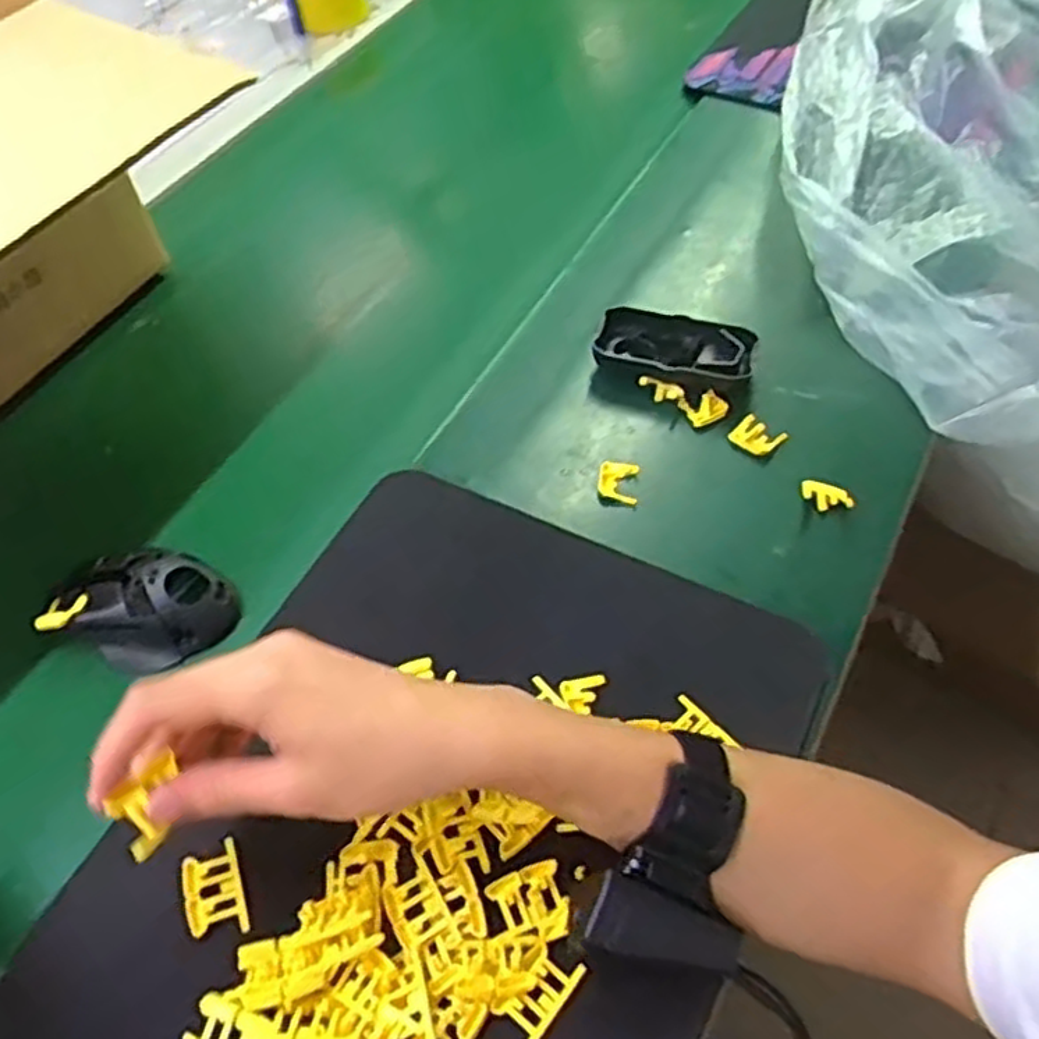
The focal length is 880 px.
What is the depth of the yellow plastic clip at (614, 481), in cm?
57.3
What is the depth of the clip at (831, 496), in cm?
56.2
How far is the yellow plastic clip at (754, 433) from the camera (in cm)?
59.0
